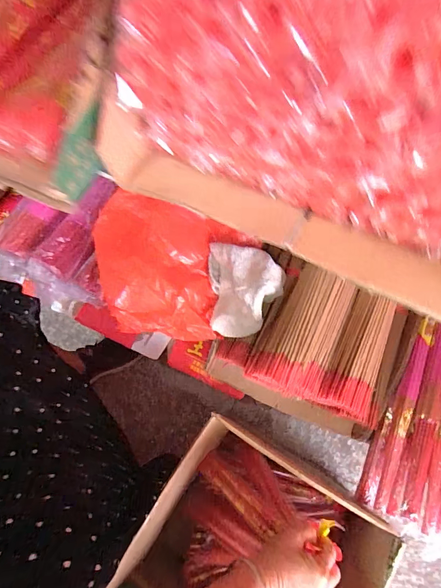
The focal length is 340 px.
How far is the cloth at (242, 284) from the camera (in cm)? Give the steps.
Endpoints: (246, 246), (246, 337)
Physical size ≈ 15.8 cm
Apparent size = 337 - 246 = 91 px
Depth = focal length * physical size / apparent size = 340 * 15.8 / 91 = 59.0 cm
